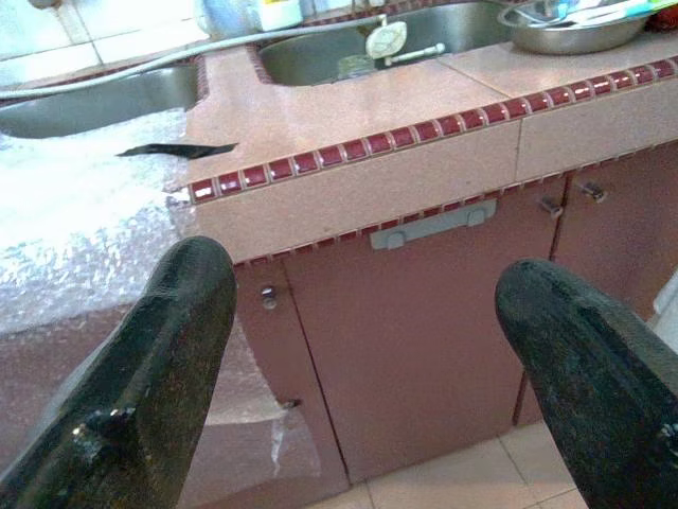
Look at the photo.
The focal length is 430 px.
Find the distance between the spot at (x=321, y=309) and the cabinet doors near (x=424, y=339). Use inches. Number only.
6.7
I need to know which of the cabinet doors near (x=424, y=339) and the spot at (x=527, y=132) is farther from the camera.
cabinet doors near (x=424, y=339)
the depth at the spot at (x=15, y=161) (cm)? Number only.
34.8
